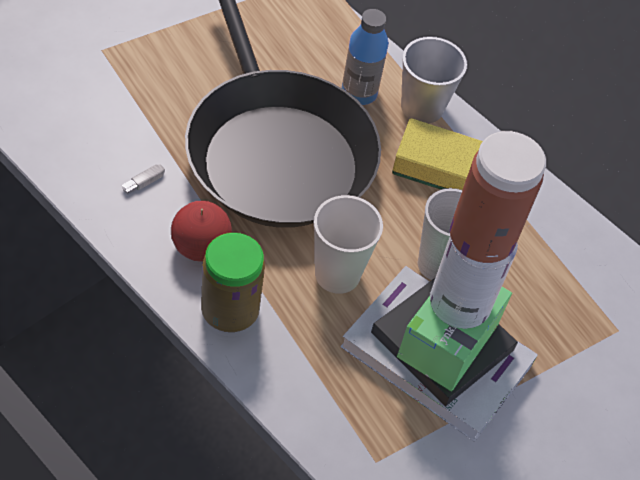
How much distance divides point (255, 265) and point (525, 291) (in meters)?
0.350

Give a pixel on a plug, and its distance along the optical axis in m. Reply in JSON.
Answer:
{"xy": [144, 179], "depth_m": 1.414}

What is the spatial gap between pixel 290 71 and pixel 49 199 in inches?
13.58

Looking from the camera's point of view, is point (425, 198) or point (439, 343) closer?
point (439, 343)

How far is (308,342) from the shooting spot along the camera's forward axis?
132.2 centimetres

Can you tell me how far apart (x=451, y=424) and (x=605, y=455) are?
0.172 meters

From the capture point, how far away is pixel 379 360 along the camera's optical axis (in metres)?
1.290

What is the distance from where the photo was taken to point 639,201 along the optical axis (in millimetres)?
2679

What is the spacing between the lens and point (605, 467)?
1.272 metres

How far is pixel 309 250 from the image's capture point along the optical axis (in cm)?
139.4

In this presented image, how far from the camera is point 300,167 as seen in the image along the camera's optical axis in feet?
4.789

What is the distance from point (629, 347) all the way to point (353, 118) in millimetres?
440

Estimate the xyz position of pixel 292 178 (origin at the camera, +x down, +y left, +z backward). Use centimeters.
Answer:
(-7.6, 3.4, -144.8)

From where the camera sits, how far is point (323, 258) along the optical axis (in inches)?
51.50

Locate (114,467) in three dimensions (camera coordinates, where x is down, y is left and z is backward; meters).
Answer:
(0.423, 0.382, -2.177)

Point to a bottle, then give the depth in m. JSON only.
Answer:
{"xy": [366, 57], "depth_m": 1.463}

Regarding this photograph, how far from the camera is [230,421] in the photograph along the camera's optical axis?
2255 millimetres

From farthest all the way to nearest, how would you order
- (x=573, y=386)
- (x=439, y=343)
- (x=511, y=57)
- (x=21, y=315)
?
(x=511, y=57) > (x=21, y=315) > (x=573, y=386) > (x=439, y=343)

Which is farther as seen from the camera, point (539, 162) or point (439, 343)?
point (439, 343)
